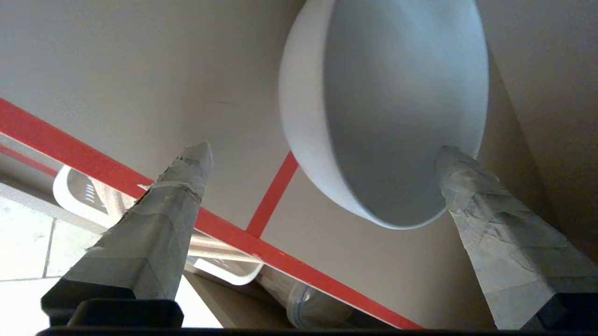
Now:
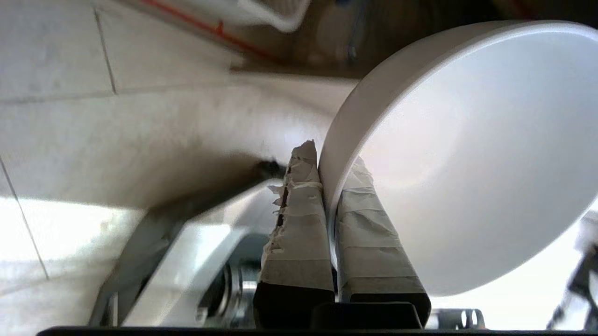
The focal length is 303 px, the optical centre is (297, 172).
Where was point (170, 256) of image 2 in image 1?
out of view
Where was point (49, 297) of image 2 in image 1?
out of view
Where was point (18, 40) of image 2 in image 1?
out of view
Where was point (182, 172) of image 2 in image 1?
out of view
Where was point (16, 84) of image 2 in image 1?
out of view
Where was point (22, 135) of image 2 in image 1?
out of view
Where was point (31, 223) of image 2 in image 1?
out of view
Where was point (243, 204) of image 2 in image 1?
out of view
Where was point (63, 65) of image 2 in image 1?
out of view
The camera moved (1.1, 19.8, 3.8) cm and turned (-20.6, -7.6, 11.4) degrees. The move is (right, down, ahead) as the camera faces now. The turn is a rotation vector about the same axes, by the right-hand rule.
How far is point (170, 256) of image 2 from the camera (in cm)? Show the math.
In image 1: out of view, so can't triangulate
Depth ~ 45.6 cm
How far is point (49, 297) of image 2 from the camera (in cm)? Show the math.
In image 1: out of view, so can't triangulate
Depth ~ 58.7 cm
